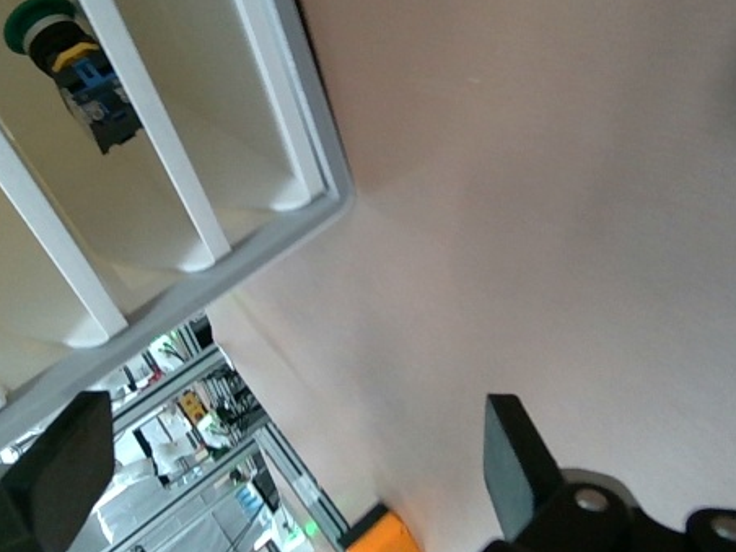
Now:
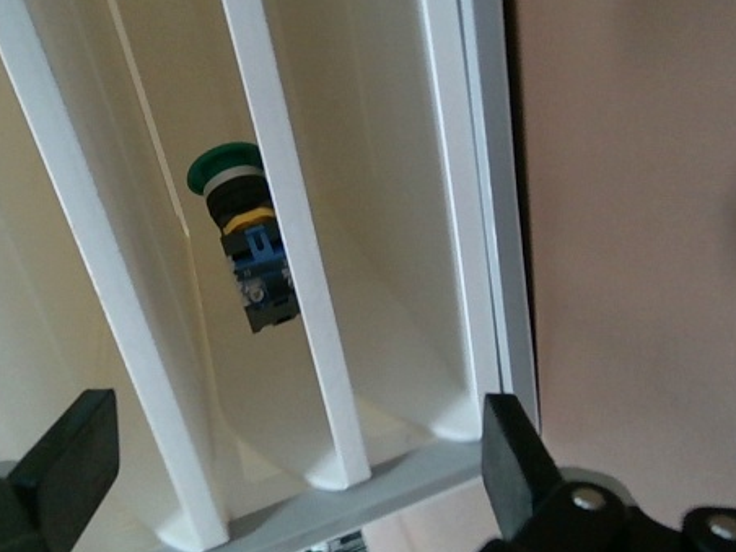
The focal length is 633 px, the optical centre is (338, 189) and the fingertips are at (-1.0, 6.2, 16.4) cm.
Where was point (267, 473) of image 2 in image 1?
[145, 278]
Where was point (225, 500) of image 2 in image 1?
[118, 302]
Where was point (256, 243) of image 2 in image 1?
[85, 73]
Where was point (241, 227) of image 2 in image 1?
[68, 62]
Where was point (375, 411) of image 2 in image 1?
[224, 210]
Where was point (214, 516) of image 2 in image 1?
[114, 311]
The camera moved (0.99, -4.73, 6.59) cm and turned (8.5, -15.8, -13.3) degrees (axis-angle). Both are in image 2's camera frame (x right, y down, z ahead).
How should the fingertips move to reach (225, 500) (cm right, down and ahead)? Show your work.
In image 1: (118, 302)
Lens distortion: small
Corrected for the turn = (118, 302) rotated by (-8.5, 15.8, 13.3) degrees = (266, 359)
Disparity in y = 359 - 500 = -141 px
Pixels from centre = 359 - 189 = 170 px
Depth = (focal length × move down - pixels from centre × move ahead) / disparity = (633 × (-4.73) - 170 × 6.59) / (-141) = (-2994.09 - 1120.3) / (-141) = -4114.39 / (-141) = 29.2 cm
Right of the camera = (x - centre x) × depth / focal length = (225 - 338) × 29.2 / 633 = -5.2 cm
Down from the camera = (y - centre y) × depth / focal length = (500 - 189) × 29.2 / 633 = 14.3 cm
From the fingertips = (right, down, depth) - fingertips = (-5.2, 14.3, 29.2) - (-1.0, 6.2, 16.4) = (-4.2, 8.1, 12.8) cm
Is that point where the fingertips would close? no
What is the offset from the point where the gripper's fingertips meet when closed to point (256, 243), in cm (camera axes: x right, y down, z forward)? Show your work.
In image 1: (85, 73)
Lens distortion: small
Corrected for the turn = (85, 73) rotated by (-8.5, 15.8, 13.3) degrees = (293, 141)
Disparity in y = 141 - 243 = -102 px
Pixels from centre = 141 - 189 = -48 px
Depth = (focal length × move down - pixels from centre × move ahead) / disparity = (633 × (-4.73) - (-48) × 6.59) / (-102) = (-2994.09 - (-316.32)) / (-102) = -2677.77 / (-102) = 26.3 cm
Right of the camera = (x - centre x) × depth / focal length = (256 - 338) × 26.3 / 633 = -3.4 cm
Down from the camera = (y - centre y) × depth / focal length = (243 - 189) × 26.3 / 633 = 2.2 cm
From the fingertips = (right, down, depth) - fingertips = (-3.4, 2.2, 26.3) - (-1.0, 6.2, 16.4) = (-2.4, -4.0, 9.9) cm
Is that point where the fingertips would close? no
